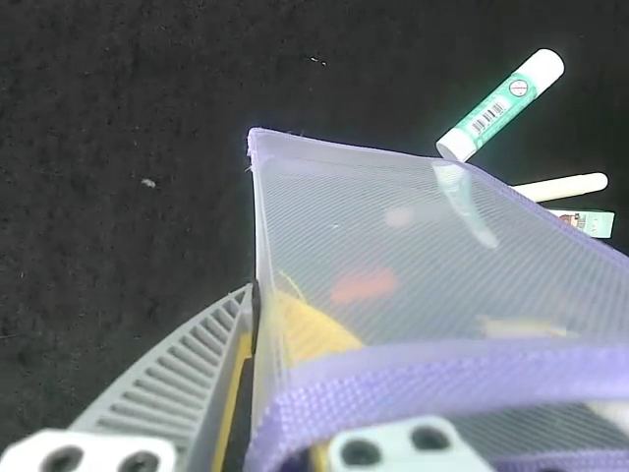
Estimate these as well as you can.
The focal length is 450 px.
(1) length the green-and-white glue stick at (501, 107) please
Solution: 87 millimeters, roughly.
(2) 9 millimeters: is the green-and-white glue stick at (501, 107) wider than that? True or false?
Solution: true
(3) Camera distance of the cream stick at (560, 186)?
Solution: About 276 millimeters from the camera.
